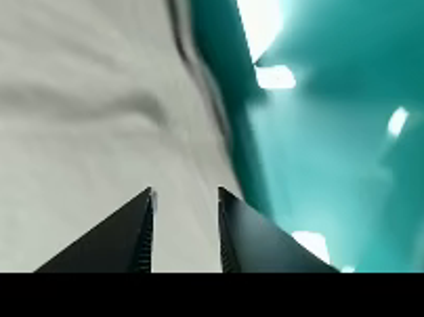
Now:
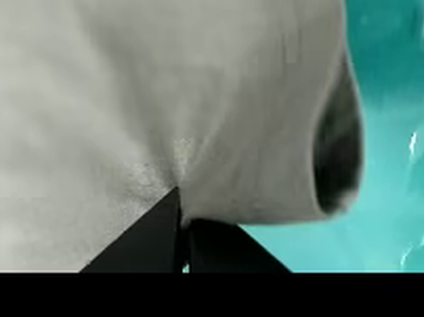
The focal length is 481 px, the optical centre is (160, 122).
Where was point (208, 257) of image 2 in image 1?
on the gripper
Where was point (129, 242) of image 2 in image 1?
on the gripper
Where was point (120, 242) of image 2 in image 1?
on the gripper
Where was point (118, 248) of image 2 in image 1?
on the gripper
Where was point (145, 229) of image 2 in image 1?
on the gripper
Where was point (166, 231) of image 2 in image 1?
on the gripper
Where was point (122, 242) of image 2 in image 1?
on the gripper
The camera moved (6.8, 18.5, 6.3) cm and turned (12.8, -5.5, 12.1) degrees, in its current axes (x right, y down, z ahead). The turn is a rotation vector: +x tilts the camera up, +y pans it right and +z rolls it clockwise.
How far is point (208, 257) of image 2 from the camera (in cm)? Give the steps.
In image 1: it moves with the camera, so can't triangulate
Depth: about 13.6 cm
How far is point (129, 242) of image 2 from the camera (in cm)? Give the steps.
In image 1: it moves with the camera, so can't triangulate
Depth: about 14.4 cm
